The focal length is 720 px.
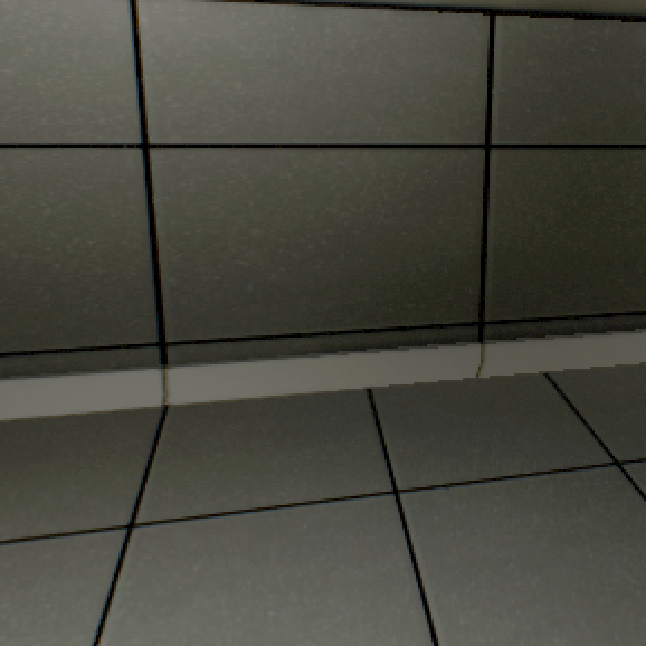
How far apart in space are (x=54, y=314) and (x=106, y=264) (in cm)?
17

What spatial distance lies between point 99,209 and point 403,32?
32.2 inches

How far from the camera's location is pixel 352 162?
1.76 metres

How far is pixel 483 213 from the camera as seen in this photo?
71.9 inches

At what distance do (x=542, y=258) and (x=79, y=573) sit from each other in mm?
1252

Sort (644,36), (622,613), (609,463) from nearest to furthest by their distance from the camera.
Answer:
1. (622,613)
2. (609,463)
3. (644,36)

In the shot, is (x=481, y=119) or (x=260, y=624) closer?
(x=260, y=624)

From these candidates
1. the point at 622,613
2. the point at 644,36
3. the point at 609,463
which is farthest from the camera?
the point at 644,36

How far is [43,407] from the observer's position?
6.35ft

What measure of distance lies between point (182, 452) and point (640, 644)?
3.40 ft

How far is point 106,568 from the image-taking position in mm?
1409

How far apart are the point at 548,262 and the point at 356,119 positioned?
2.15 feet

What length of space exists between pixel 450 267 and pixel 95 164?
88 cm

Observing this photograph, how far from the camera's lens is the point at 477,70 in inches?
66.4

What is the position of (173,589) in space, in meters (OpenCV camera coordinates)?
(-0.23, 0.43, 1.34)

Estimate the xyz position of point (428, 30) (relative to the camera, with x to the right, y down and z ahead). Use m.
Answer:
(0.25, -0.71, 1.65)

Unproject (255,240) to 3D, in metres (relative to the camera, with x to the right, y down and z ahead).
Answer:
(-0.15, -0.21, 1.82)

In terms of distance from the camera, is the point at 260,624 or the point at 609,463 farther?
the point at 609,463

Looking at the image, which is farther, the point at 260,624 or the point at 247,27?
the point at 247,27

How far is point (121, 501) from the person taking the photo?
1589 mm

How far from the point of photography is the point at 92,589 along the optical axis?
4.49ft

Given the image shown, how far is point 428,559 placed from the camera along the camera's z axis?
1.34 meters

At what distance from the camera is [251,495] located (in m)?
1.57
